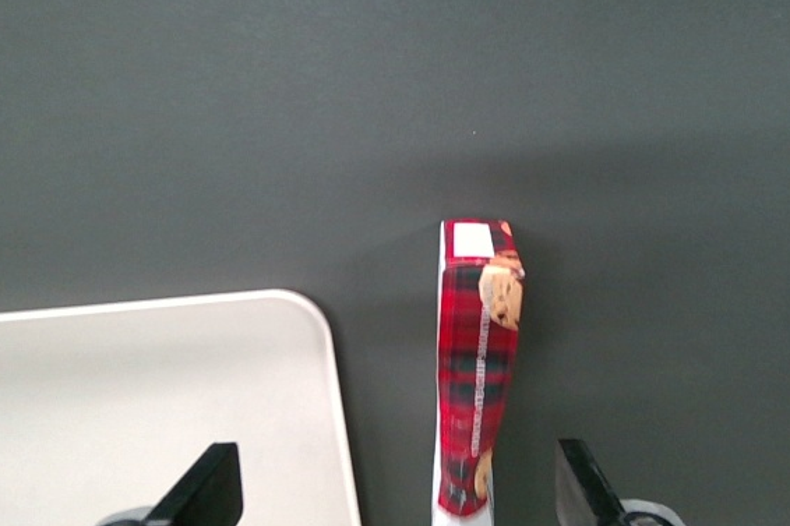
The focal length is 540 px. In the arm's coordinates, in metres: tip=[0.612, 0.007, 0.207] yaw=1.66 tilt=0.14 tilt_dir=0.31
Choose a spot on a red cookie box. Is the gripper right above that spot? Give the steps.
Red cookie box: at (479, 362)
Spot straight below the gripper: (402, 267)
Offset right in the image ≈ 0.040 m
Offset up in the image ≈ -0.028 m
Image right, in the arm's axes = (cos(yaw), sin(yaw)) = (cos(1.66), sin(1.66)) = (-0.089, 0.996)
Image up, in the arm's axes = (-sin(yaw), cos(yaw)) = (-0.996, -0.089)
Move = offset right × image right + offset up × image up = 0.040 × (-0.089, 0.996) + (-0.028) × (-0.996, -0.089) = (0.024, 0.042) m
Goal = tip + move = (0.612, 0.007) + (0.024, 0.042) = (0.636, 0.049) m
Distance to move = √(0.024² + 0.042²) = 0.048 m
Lined up (within 0.02 m)? 0.048 ≥ 0.02, so no
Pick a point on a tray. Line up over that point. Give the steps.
Tray: at (152, 389)
Spot straight below the gripper: (402, 267)
Offset right in the image ≈ -0.166 m
Offset up in the image ≈ -0.080 m
Image right, in the arm's axes = (cos(yaw), sin(yaw)) = (cos(1.66), sin(1.66)) = (-0.089, 0.996)
Image up, in the arm's axes = (-sin(yaw), cos(yaw)) = (-0.996, -0.089)
Move = offset right × image right + offset up × image up = -0.166 × (-0.089, 0.996) + (-0.080) × (-0.996, -0.089) = (0.094, -0.158) m
Goal = tip + move = (0.612, 0.007) + (0.094, -0.158) = (0.706, -0.151) m
Distance to move = √(0.094² + (-0.158)²) = 0.184 m
Lined up before moving (within 0.02 m)? 0.184 ≥ 0.02, so no
